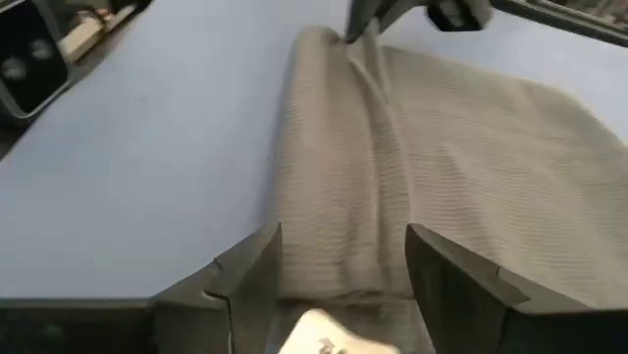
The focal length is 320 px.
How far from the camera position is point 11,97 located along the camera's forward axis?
14.0 centimetres

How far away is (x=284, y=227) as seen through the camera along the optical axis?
14.4 cm

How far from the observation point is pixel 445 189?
19.8cm

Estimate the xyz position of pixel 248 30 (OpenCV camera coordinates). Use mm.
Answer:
(-55, -122, 262)

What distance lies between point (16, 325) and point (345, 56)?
0.826 ft

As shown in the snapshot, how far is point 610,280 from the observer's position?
0.616 feet

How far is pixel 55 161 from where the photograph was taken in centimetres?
14.5

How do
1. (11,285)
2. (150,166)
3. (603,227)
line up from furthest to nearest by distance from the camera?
(603,227) → (150,166) → (11,285)

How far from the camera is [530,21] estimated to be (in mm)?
491

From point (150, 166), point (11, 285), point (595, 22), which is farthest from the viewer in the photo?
point (595, 22)

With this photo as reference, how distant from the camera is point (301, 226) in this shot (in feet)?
0.479

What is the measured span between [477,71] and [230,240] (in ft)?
0.908

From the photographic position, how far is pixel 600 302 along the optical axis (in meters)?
0.176

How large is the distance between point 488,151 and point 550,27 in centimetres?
42.2

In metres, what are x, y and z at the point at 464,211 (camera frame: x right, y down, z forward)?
(0.089, 0.020, 0.189)

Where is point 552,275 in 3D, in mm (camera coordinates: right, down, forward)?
(136, 55, 180)

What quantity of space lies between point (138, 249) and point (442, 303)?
0.116 metres

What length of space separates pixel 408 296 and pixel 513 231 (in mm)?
96

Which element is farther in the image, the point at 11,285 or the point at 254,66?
the point at 254,66

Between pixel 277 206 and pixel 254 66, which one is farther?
pixel 254 66

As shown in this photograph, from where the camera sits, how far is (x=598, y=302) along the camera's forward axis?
6.93 inches

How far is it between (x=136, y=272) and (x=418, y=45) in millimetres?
320

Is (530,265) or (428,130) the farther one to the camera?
(428,130)
